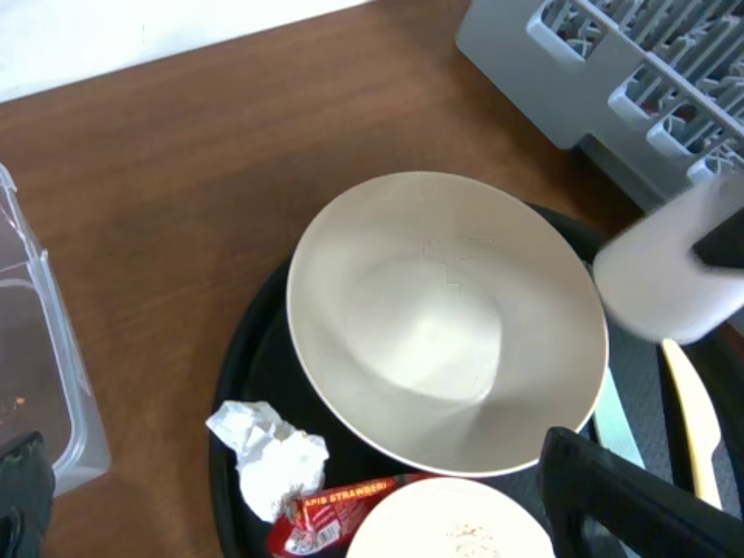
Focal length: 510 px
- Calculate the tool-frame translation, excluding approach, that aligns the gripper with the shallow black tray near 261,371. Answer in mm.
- Shift 26 millimeters to the left and 128 millimeters down.
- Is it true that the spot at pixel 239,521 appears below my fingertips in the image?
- Yes.
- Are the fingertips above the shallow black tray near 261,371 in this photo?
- No.
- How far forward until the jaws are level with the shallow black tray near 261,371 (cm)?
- 20.1 centimeters ahead.
